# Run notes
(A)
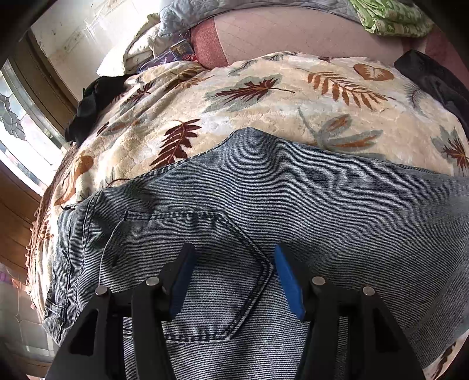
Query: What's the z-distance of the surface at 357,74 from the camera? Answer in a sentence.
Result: From the lens, the surface at 357,74 is about 0.237m away.
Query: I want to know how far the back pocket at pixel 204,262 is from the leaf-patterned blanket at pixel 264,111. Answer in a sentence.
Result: The back pocket at pixel 204,262 and the leaf-patterned blanket at pixel 264,111 sit about 0.204m from each other.
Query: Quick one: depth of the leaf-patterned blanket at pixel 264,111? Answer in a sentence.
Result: The leaf-patterned blanket at pixel 264,111 lies at roughly 0.220m from the camera.
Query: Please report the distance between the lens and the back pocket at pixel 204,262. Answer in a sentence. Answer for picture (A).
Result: Measured from the camera, the back pocket at pixel 204,262 is 0.119m away.
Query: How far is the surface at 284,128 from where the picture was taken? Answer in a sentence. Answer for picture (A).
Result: The picture puts the surface at 284,128 at a depth of 0.195m.
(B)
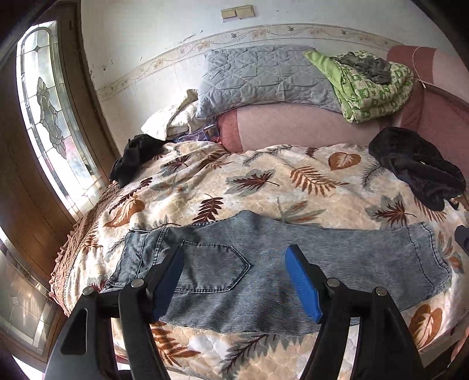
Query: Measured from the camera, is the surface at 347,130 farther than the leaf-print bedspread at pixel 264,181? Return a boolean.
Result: True
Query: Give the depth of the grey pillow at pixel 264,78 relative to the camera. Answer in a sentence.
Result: The camera depth at the grey pillow at pixel 264,78 is 0.566m.
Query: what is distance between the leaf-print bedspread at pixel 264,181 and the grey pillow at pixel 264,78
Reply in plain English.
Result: Straight-line distance, the leaf-print bedspread at pixel 264,181 to the grey pillow at pixel 264,78: 0.417m.
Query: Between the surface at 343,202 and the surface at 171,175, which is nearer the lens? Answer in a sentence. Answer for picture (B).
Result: Of the surface at 171,175 and the surface at 343,202, the shallower in depth is the surface at 343,202.
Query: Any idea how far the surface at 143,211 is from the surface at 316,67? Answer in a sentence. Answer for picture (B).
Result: In the real scene, the surface at 143,211 and the surface at 316,67 are separated by 0.831m, point to point.
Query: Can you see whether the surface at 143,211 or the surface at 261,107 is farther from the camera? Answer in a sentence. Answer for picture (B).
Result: Between the surface at 261,107 and the surface at 143,211, the one that lies farther from the camera is the surface at 261,107.
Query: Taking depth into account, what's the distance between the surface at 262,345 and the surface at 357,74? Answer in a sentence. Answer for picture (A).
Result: The direct distance between the surface at 262,345 and the surface at 357,74 works out to 0.455m.
